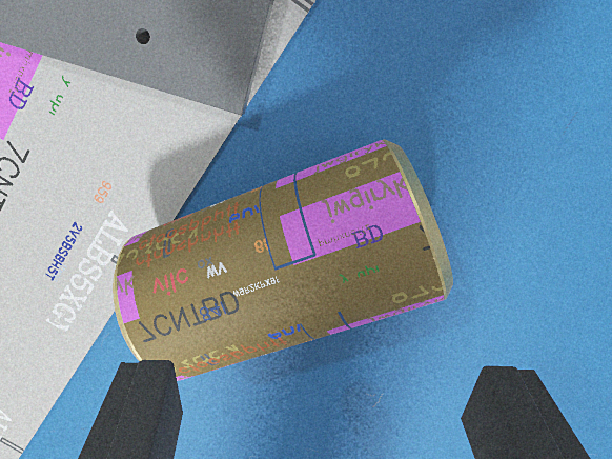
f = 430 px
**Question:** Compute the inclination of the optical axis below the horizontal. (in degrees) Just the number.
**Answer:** 70

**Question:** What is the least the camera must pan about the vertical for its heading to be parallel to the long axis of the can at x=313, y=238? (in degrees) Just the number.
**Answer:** 65

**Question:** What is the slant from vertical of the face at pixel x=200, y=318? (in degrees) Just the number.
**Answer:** 85

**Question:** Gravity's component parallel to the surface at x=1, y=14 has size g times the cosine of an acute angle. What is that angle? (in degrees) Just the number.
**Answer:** 90

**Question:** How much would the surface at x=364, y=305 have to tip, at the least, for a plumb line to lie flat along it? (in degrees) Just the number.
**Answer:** 67

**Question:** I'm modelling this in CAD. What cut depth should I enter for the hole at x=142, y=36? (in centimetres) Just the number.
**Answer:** 0.9

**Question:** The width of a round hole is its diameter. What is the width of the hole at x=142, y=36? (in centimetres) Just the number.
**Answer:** 0.6

